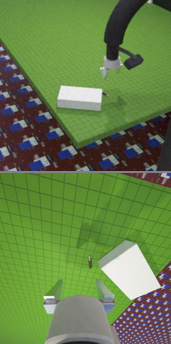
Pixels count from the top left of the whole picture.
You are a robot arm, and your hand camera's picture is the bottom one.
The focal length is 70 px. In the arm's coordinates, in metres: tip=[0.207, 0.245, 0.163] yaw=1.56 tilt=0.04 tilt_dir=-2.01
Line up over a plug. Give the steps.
Plug: at (90, 263)
Where the gripper would land: (80, 262)
Gap right in the image: about 0.028 m
Gap up in the image: about 0.002 m
Image right, in the arm's axes = (cos(yaw), sin(yaw)) = (cos(1.56), sin(1.56)) = (0.011, 1.000)
Image up, in the arm's axes = (-sin(yaw), cos(yaw)) = (-1.000, 0.011)
Move = gap right * image right + gap up * image up = 0.028 * (0.011, 1.000) + 0.002 * (-1.000, 0.011) = (-0.002, 0.028) m
Goal = tip + move = (0.207, 0.245) + (-0.002, 0.028) = (0.205, 0.273) m
Length of the move = sqrt((-0.002)^2 + 0.028^2) = 0.028 m
Lined up before moving (within 0.02 m)? 0.028 >= 0.02, so no
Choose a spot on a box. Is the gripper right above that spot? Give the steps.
Box: at (129, 270)
Where the gripper would land: (80, 262)
Gap right in the image: about 0.116 m
Gap up in the image: about 0.001 m
Image right, in the arm's axes = (cos(yaw), sin(yaw)) = (cos(1.56), sin(1.56)) = (0.011, 1.000)
Image up, in the arm's axes = (-sin(yaw), cos(yaw)) = (-1.000, 0.011)
Move = gap right * image right + gap up * image up = 0.116 * (0.011, 1.000) + 0.001 * (-1.000, 0.011) = (0.000, 0.116) m
Goal = tip + move = (0.207, 0.245) + (0.000, 0.116) = (0.207, 0.361) m
Length of the move = sqrt(0.000^2 + 0.116^2) = 0.116 m
Lined up (within 0.02 m)? 0.116 >= 0.02, so no
